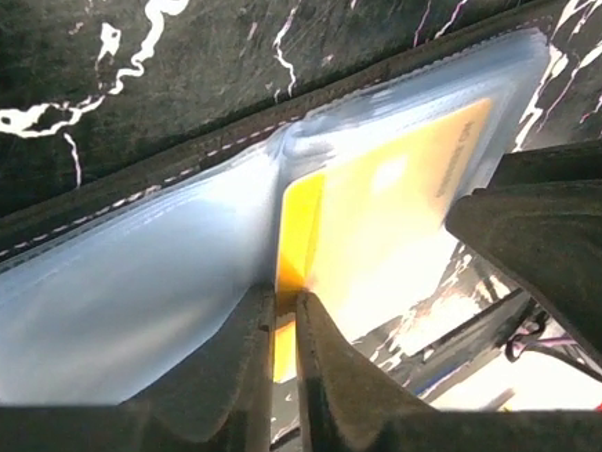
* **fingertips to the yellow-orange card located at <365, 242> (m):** 0.025
